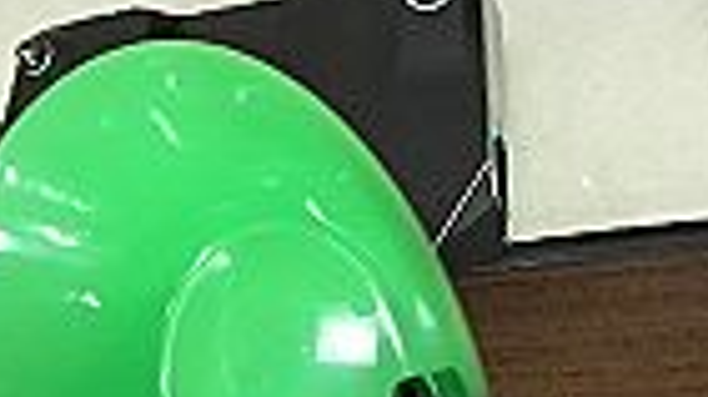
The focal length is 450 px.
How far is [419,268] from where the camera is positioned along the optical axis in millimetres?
131

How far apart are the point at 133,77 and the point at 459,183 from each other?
0.30 m

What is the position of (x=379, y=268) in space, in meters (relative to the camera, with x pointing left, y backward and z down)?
(-0.009, -0.163, 0.025)

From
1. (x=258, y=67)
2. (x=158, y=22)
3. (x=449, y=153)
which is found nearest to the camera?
(x=258, y=67)

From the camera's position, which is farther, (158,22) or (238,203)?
(158,22)

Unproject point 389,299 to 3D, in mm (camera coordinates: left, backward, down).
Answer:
(-13, -166, 37)

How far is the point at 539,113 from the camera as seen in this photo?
588 millimetres

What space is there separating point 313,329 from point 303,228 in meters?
0.04

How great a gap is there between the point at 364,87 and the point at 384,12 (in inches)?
3.40

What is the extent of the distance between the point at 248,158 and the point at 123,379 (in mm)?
104

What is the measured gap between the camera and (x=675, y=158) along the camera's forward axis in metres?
0.58

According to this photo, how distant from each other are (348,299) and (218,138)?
3.22 inches

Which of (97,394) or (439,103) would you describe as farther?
(439,103)

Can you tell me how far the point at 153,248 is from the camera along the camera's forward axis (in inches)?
7.61

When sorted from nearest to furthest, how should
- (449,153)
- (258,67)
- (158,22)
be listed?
(258,67) < (449,153) < (158,22)

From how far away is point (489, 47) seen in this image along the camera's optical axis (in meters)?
0.46

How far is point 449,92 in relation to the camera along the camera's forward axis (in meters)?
0.44

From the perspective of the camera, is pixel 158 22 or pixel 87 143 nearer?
pixel 87 143

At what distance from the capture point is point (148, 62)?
0.565 ft

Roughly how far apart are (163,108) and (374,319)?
0.12 meters

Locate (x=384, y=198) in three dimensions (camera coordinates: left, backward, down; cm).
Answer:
(-0.9, -13.8, 0.0)

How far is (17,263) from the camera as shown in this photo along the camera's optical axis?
183 mm

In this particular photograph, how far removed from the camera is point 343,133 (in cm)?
15.2
